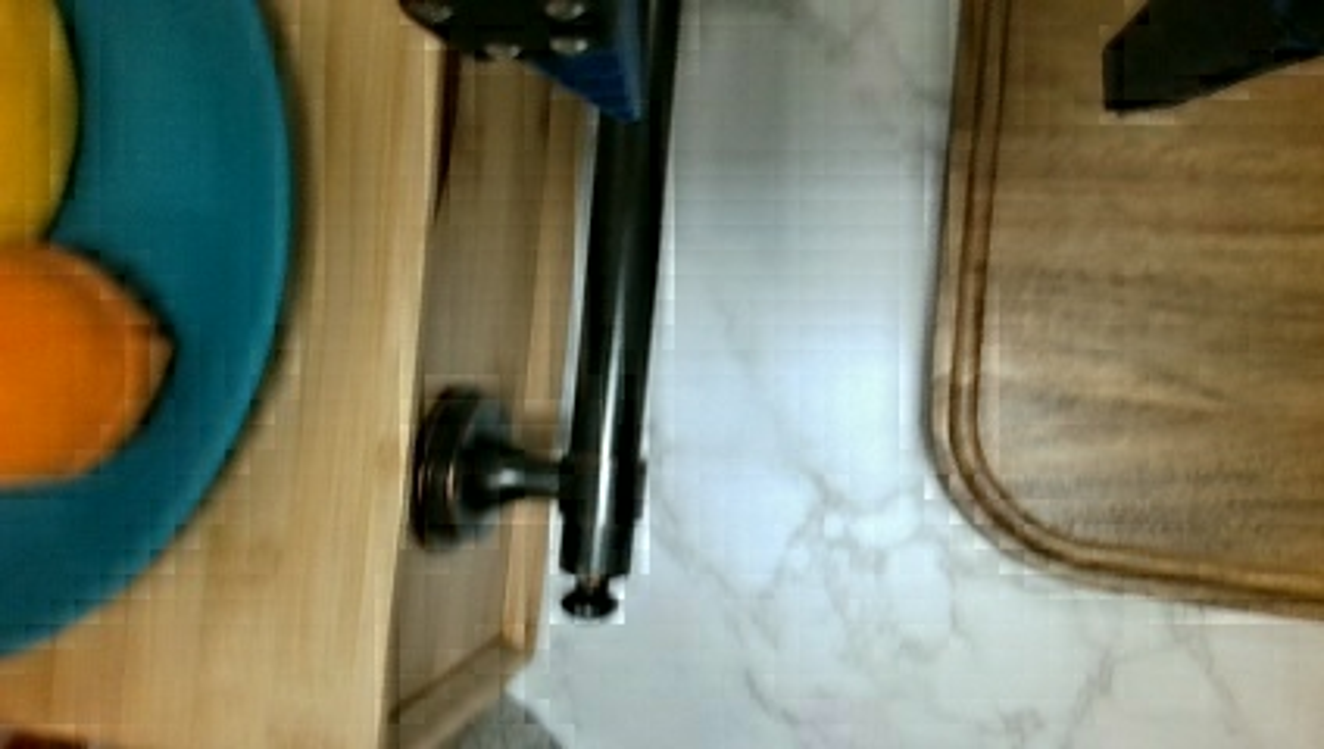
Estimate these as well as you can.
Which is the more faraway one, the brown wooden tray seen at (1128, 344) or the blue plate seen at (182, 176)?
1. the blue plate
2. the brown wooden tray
2.

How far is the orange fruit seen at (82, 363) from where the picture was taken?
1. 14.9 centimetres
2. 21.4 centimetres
2.

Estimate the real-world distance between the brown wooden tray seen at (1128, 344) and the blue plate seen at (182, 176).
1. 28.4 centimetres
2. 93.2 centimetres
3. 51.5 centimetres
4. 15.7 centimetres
1.

